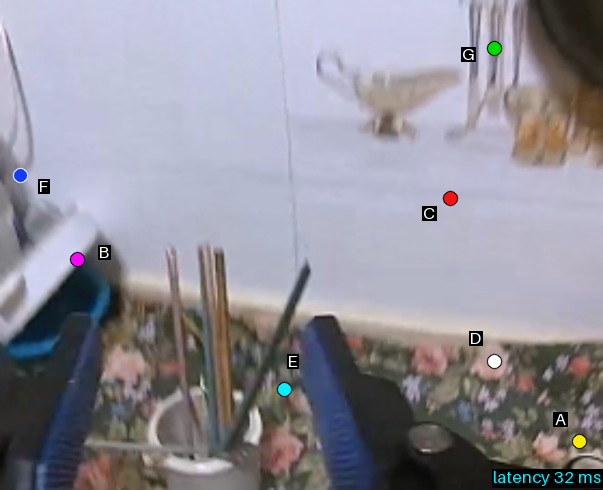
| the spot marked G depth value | 44.7 cm |
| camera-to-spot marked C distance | 53.5 cm |
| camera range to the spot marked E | 59.6 cm |
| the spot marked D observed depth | 58.5 cm |
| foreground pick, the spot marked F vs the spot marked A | the spot marked A |
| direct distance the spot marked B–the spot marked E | 26.4 cm |
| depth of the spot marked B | 56.2 cm |
